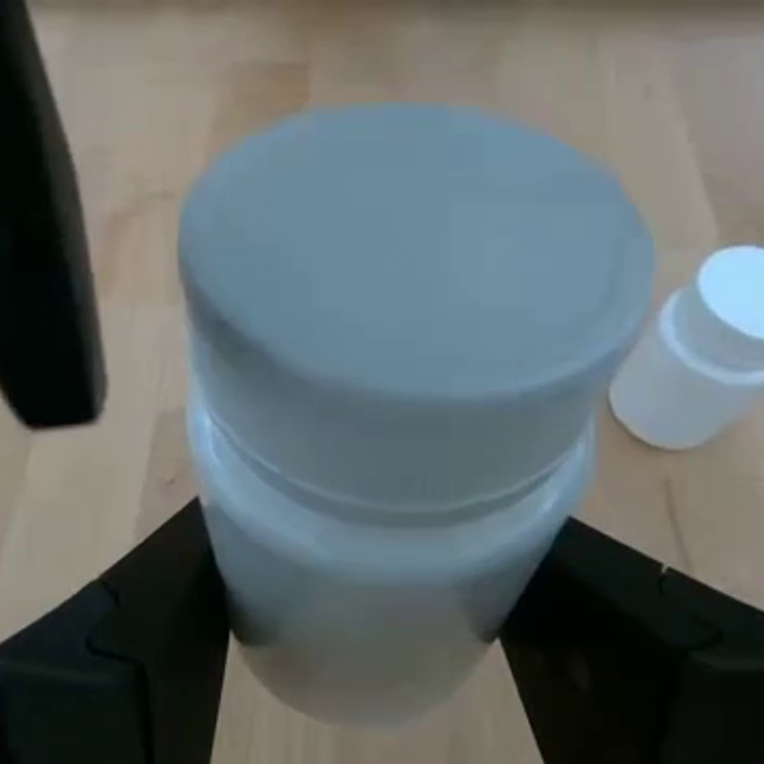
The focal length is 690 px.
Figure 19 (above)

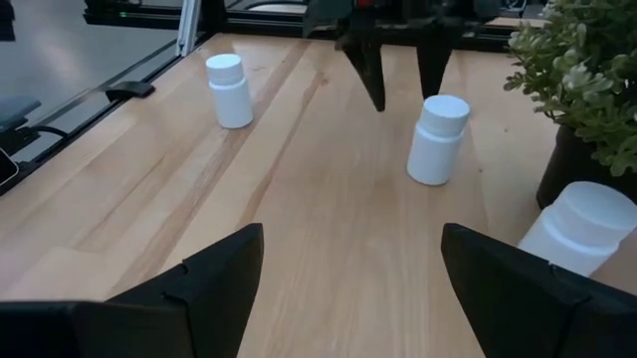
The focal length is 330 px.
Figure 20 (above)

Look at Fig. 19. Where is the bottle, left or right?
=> right
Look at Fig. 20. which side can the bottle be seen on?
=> right
